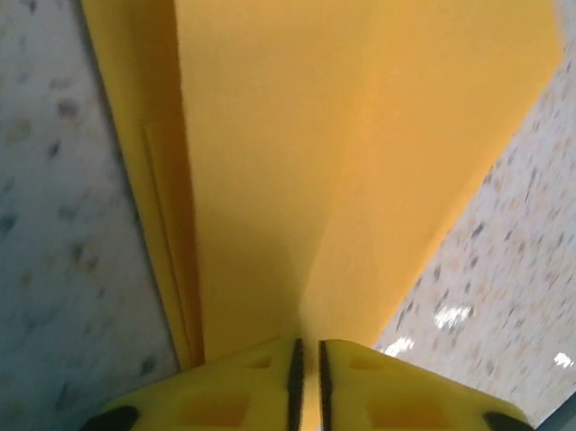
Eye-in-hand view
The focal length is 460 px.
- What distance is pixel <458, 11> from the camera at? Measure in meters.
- I'd estimate 0.099 meters.
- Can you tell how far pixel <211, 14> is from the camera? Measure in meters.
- Depth: 0.068 meters.
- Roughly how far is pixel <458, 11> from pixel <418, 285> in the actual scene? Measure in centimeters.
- Roughly 6.6 centimeters.
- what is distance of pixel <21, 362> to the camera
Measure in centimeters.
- 6.8 centimeters.
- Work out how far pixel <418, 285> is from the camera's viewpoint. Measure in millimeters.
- That's 113 millimeters.
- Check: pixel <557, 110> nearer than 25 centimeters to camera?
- yes
